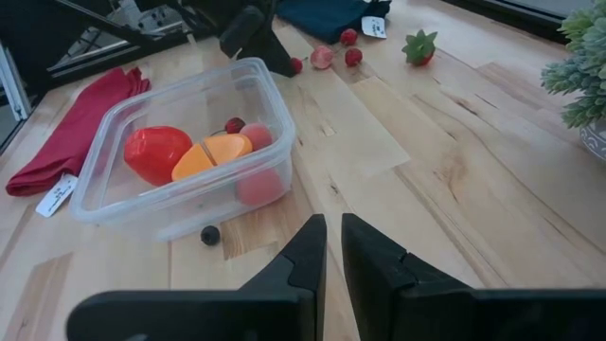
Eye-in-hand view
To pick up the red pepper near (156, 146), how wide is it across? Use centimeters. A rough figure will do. Approx. 5 centimeters.
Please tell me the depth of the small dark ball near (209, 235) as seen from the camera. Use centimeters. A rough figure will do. Approx. 25 centimeters.
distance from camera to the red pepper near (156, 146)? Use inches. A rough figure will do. Approx. 11 inches.
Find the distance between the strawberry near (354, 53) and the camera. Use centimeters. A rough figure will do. Approx. 40 centimeters.
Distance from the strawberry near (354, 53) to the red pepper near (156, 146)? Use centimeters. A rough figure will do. Approx. 27 centimeters.
